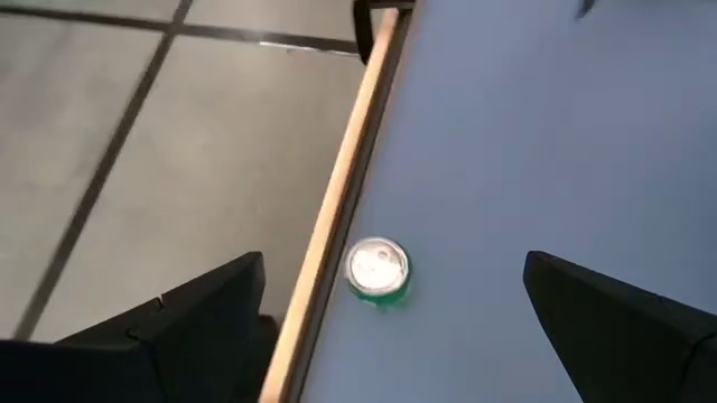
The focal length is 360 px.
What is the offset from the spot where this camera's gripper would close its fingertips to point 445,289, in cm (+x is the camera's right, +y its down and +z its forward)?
(9.1, 8.4, 33.0)

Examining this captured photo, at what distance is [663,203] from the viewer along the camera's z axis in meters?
0.429

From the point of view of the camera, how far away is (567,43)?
508 millimetres

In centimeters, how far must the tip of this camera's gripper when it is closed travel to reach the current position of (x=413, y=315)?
34.9

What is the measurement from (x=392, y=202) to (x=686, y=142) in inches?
14.66

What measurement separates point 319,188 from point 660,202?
1.125 meters

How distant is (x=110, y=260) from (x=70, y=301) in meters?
0.214

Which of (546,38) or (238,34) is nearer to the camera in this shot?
(546,38)

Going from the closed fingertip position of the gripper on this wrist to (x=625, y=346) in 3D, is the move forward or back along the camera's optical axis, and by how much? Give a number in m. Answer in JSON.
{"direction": "back", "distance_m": 0.039}

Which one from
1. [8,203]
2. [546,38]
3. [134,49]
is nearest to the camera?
[546,38]

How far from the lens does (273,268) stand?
1.345 meters

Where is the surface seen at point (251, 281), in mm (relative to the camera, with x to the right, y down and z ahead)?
(-29, 20, 96)

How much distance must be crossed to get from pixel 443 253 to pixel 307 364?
210mm

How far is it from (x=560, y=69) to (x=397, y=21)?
251mm

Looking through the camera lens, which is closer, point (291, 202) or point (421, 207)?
point (421, 207)

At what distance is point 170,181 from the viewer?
153.3 centimetres

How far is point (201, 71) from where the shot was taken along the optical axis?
171.1cm

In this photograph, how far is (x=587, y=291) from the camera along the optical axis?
0.080m

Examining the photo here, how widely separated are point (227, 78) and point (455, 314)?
1.609 m

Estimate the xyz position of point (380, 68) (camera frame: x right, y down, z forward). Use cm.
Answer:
(2.7, -20.0, 53.3)

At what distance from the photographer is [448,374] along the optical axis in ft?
1.338

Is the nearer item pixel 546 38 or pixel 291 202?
pixel 546 38

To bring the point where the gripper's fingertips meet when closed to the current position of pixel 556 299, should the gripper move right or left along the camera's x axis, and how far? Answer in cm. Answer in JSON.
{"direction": "right", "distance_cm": 3.9}

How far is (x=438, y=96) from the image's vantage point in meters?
0.508

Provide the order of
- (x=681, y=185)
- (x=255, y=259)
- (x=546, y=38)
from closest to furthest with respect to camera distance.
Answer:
(x=255, y=259), (x=681, y=185), (x=546, y=38)

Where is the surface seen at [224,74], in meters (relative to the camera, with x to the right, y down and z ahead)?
(-0.643, -0.608, 1.682)

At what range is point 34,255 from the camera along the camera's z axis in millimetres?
1510
